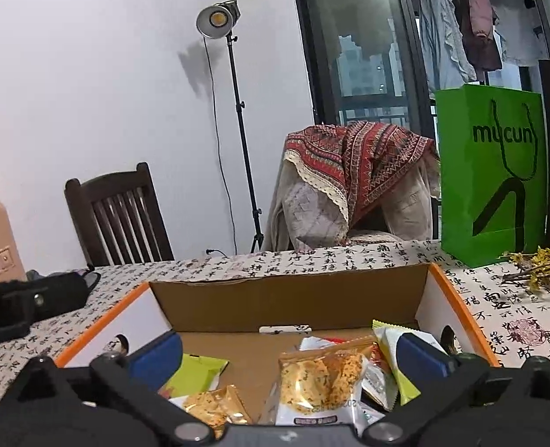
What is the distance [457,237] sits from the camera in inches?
18.12

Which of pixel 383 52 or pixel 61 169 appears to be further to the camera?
pixel 383 52

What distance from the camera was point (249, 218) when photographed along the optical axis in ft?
6.037

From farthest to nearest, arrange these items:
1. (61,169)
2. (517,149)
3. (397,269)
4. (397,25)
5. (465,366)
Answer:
(397,25)
(61,169)
(517,149)
(397,269)
(465,366)

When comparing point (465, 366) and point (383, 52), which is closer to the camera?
point (465, 366)

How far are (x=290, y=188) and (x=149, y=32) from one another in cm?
99.2

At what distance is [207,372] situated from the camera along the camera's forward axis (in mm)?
273

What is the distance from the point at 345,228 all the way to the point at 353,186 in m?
0.141

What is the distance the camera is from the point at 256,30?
5.412 ft

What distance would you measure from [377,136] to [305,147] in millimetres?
260

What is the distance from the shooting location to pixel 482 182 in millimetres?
401

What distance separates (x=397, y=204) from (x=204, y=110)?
1239 mm

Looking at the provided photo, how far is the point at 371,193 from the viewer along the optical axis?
3.405 ft

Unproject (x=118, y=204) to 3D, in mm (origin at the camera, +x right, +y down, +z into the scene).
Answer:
(-517, -73, 1009)

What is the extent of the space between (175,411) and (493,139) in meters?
0.491

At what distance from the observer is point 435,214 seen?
4.095ft

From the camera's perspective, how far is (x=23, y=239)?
2.110 ft

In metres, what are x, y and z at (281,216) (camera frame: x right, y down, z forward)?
(0.024, -0.024, 1.173)

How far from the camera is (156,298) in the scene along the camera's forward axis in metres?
0.380

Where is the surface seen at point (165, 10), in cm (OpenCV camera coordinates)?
(-56.3, -109.8, 135.8)

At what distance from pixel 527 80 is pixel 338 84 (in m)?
2.713

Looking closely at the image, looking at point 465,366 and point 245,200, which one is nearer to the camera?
point 465,366

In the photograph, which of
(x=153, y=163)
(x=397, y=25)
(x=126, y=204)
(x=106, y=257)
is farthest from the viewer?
(x=397, y=25)
